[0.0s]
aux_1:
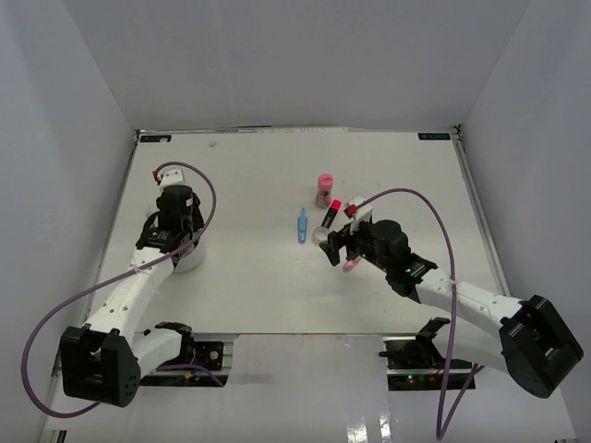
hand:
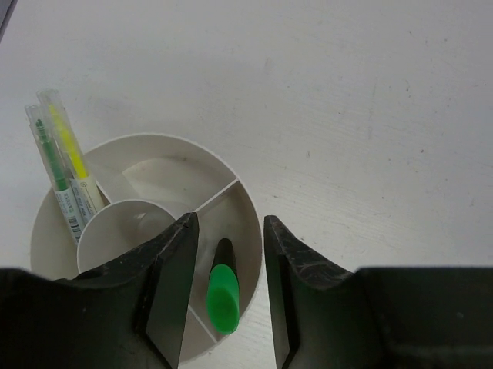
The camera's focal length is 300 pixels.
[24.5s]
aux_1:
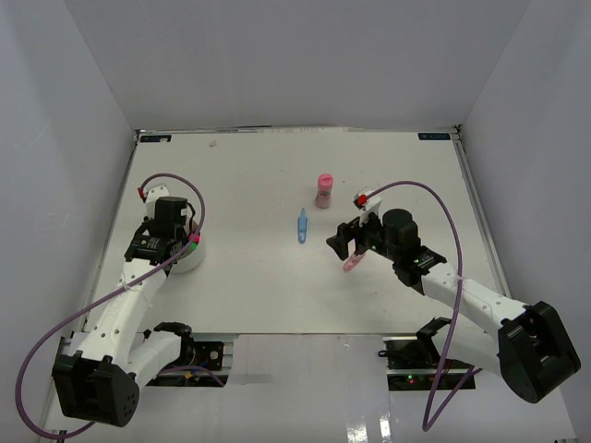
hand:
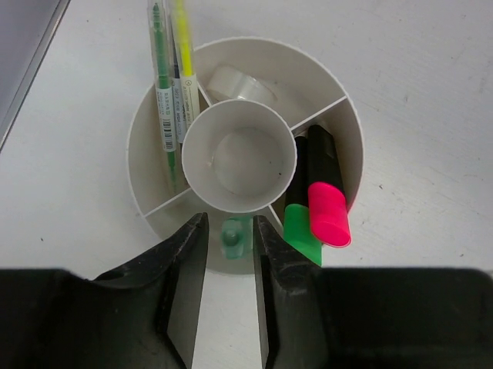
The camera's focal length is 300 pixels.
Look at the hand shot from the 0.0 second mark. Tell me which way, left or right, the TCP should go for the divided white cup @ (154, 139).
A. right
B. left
B
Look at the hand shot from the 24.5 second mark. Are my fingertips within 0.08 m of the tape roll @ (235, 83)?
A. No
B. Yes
A
